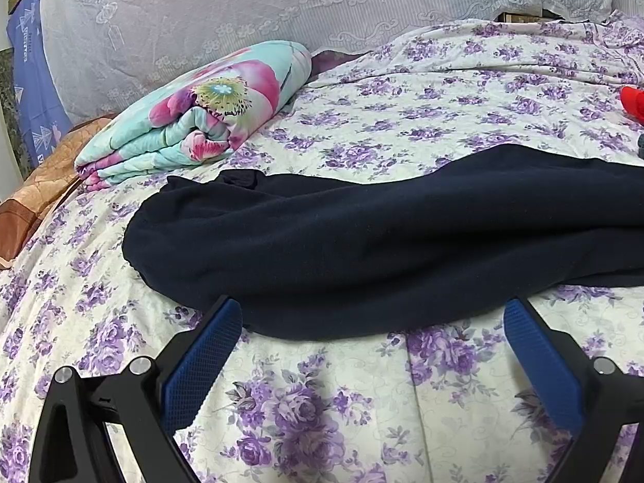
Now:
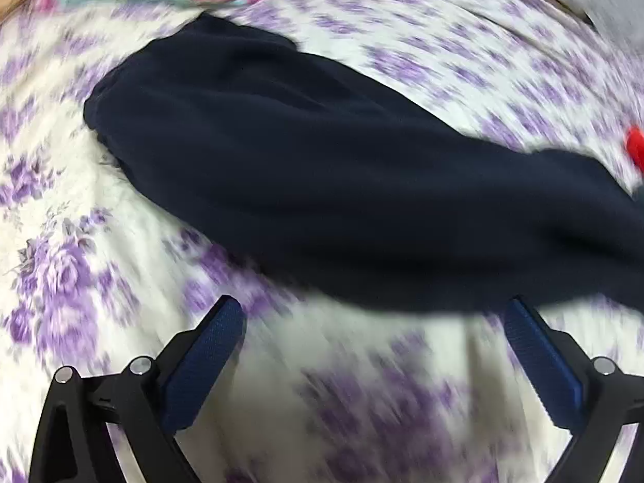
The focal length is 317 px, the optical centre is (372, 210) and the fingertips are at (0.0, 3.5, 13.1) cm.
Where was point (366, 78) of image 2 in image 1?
[310, 178]
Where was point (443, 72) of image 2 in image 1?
[396, 141]
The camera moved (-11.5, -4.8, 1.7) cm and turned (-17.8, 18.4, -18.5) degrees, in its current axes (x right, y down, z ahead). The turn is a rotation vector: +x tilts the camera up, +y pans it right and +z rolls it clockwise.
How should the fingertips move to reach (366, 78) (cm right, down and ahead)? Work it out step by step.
In image 1: (310, 178)
Lens distortion: small
With the camera's turn undone = (310, 178) rotated by (17.8, -18.4, 18.5) degrees = (217, 19)
Disparity in x = 217 - 366 = -149 px
Pixels from centre = 217 - 372 = -155 px
Depth = (focal length · move right - pixels from centre · move ahead) / disparity = (317 · (-11.5) - (-155) · 1.7) / (-149) = (-3645.5 - (-263.5)) / (-149) = -3382 / (-149) = 22.7 cm
Right of the camera ≈ -0.4 cm
Down from the camera ≈ -10.1 cm
Offset = (right, down, depth) - fingertips = (-0.4, -10.1, 22.7) - (0.0, 3.5, 13.1) = (-0.4, -13.6, 9.6) cm
Would closing now pinch that exact spot? no
